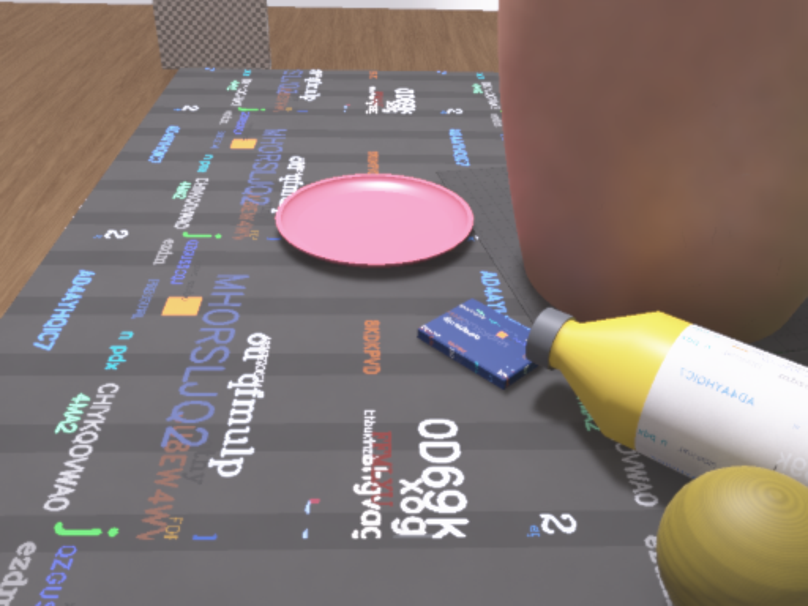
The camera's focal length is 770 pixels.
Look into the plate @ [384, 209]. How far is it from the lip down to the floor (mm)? 8mm
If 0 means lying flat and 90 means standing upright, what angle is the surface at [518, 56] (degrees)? 85 degrees
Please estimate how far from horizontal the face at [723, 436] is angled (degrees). 68 degrees
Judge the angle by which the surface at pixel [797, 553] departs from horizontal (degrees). 36 degrees
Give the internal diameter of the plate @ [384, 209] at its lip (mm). 136mm
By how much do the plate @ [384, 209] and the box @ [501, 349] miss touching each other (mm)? 51mm
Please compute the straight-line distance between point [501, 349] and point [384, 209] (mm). 196mm
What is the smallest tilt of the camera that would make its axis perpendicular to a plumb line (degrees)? 33 degrees
